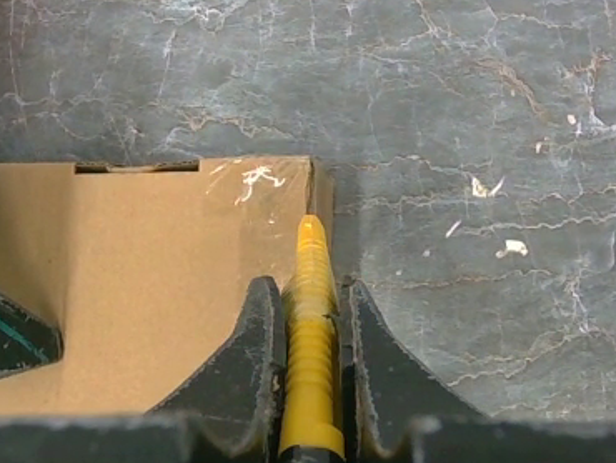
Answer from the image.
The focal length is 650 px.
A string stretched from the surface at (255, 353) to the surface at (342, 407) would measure 1.6 centimeters.
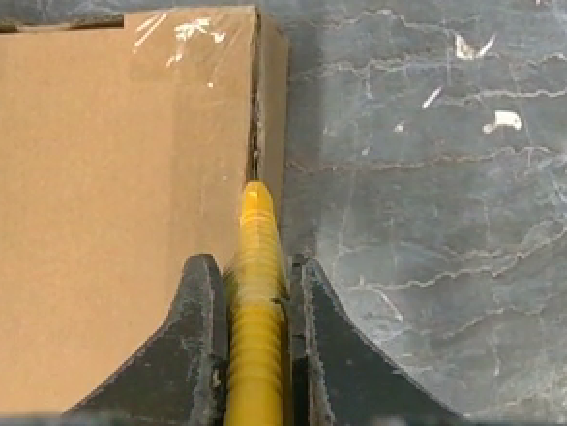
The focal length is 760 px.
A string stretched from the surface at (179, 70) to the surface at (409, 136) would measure 7.2 centimeters.
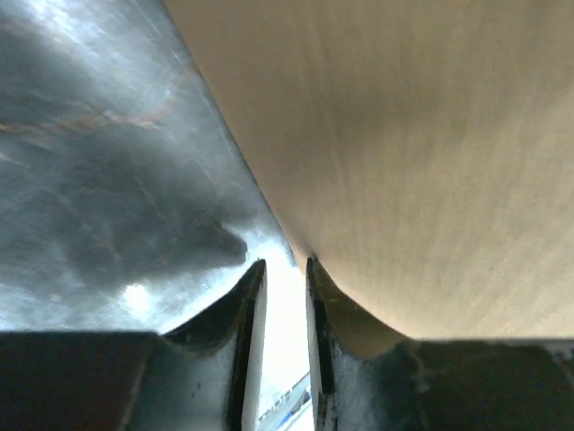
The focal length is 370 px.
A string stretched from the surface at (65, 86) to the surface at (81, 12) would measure 1.3 centimeters.
